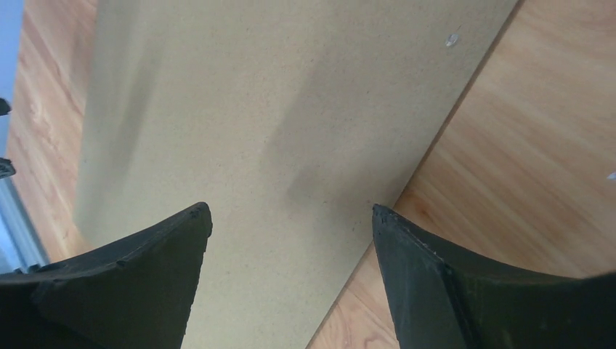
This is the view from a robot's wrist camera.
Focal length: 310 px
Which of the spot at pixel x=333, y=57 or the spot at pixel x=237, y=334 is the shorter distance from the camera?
The spot at pixel x=333, y=57.

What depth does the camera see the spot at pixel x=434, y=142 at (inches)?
5.4 inches.

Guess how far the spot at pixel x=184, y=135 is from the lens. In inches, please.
9.1 inches.

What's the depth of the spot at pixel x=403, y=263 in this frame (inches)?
4.2 inches.

